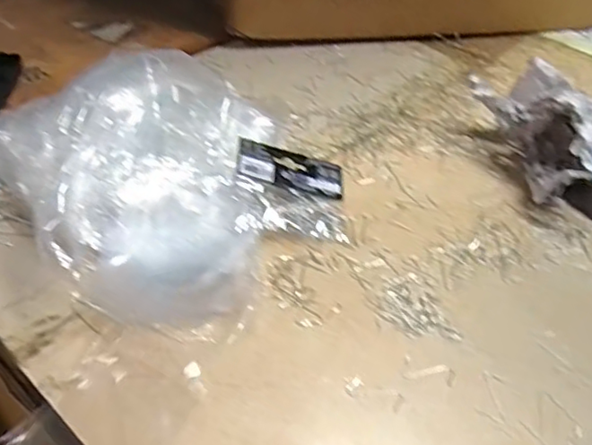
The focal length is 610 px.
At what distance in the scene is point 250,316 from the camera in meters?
0.436

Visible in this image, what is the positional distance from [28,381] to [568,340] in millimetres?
371

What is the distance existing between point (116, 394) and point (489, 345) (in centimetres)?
25.4

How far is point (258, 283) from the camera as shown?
454mm

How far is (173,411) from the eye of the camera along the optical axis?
0.382m

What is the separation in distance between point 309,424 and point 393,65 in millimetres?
482

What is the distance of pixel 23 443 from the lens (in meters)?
0.358

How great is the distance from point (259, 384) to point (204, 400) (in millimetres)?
37

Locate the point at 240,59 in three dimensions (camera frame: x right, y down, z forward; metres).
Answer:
(-0.064, -0.190, 0.713)

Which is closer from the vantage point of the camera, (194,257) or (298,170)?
(194,257)

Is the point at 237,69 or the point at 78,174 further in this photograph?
the point at 237,69

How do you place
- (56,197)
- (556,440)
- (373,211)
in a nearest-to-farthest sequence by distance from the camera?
(556,440) < (56,197) < (373,211)

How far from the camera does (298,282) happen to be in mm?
468

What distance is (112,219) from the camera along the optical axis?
18.64 inches

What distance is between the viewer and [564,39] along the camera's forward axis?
79.1cm

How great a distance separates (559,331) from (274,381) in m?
0.208

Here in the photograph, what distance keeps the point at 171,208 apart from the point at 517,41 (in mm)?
525

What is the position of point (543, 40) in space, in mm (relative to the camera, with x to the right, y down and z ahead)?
(317, -233, 787)

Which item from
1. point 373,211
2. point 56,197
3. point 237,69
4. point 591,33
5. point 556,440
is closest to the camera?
point 556,440

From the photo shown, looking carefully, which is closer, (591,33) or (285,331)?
(285,331)

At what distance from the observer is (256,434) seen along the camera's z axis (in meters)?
0.374

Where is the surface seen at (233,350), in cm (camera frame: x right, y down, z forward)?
(-4.2, 8.7, 41.7)

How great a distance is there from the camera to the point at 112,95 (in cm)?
50.0
